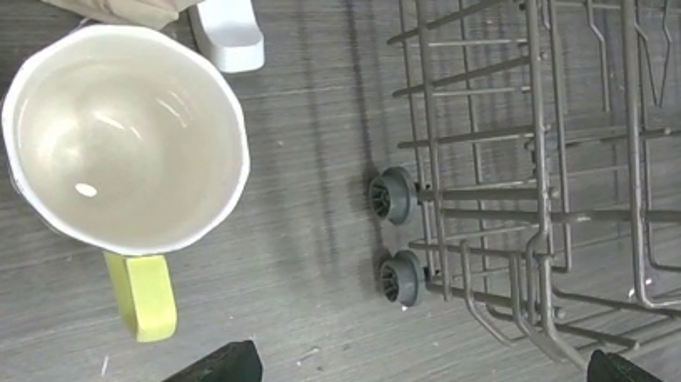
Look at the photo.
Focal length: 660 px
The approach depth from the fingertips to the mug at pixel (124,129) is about 0.177 metres.
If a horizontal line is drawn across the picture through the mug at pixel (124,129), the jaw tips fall below it.
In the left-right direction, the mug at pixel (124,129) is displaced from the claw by 0.148 metres left.
